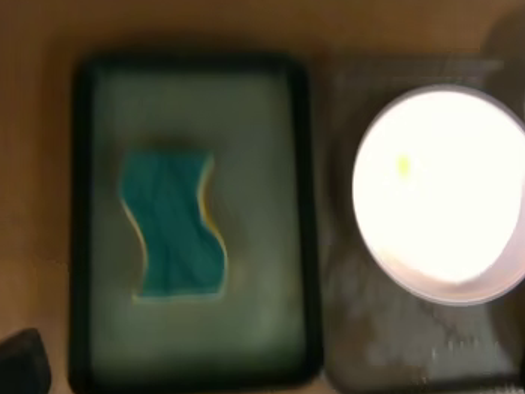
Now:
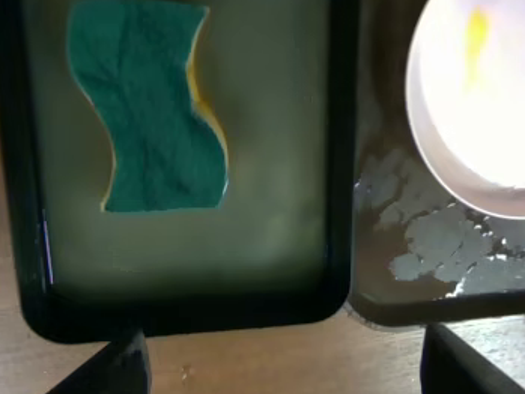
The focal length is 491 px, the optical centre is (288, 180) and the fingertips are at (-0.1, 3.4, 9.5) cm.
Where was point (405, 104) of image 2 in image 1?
[356, 221]
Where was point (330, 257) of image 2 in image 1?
[309, 339]
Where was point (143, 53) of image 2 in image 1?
[170, 188]
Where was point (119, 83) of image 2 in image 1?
[153, 208]
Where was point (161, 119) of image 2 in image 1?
[180, 231]
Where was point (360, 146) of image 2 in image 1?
[325, 254]
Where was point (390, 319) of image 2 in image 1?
out of view
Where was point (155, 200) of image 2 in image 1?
[172, 287]
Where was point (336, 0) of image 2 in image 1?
[298, 151]
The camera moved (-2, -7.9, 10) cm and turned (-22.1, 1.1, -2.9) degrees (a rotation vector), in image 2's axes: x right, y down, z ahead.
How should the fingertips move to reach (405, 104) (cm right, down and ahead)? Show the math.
In image 1: (356, 221)
Lens distortion: small
With the camera's turn undone = (356, 221) rotated by (22.1, -1.1, 2.9) degrees = (352, 30)
Shift in y = 30 − 104 = -74 px
Pixels from centre = 30 − 180 = -150 px
Depth = (focal length × move down − pixels from centre × move ahead) ÷ shift = (491 × (-7.9) − (-150) × 10) ÷ (-74) = (-3878.9 − (-1500)) ÷ (-74) = -2378.9 ÷ (-74) = 32.1 cm
Right of the camera = (x − centre x) × depth ÷ focal length = (405 − 288) × 32.1 ÷ 491 = 7.6 cm
Down from the camera = (y − centre y) × depth ÷ focal length = (104 − 180) × 32.1 ÷ 491 = -5.0 cm
From the fingertips = (right, down, depth) − fingertips = (7.6, -5.0, 32.1) − (-0.1, 3.4, 9.5) = (7.7, -8.4, 22.6) cm
Between the fingers? no
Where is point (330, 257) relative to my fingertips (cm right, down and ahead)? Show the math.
In image 1: (309, 339)
Lens distortion: small
With the camera's turn undone = (309, 339) rotated by (22.1, -1.1, 2.9) degrees = (296, 145)
Shift in y = 145 − 257 = -112 px
Pixels from centre = 145 − 180 = -35 px
Depth = (focal length × move down − pixels from centre × move ahead) ÷ shift = (491 × (-7.9) − (-35) × 10) ÷ (-112) = (-3878.9 − (-350)) ÷ (-112) = -3528.9 ÷ (-112) = 31.5 cm
Right of the camera = (x − centre x) × depth ÷ focal length = (330 − 288) × 31.5 ÷ 491 = 2.7 cm
Down from the camera = (y − centre y) × depth ÷ focal length = (257 − 180) × 31.5 ÷ 491 = 4.9 cm
From the fingertips = (right, down, depth) − fingertips = (2.7, 4.9, 31.5) − (-0.1, 3.4, 9.5) = (2.8, 1.5, 22.0) cm
Between the fingers? no
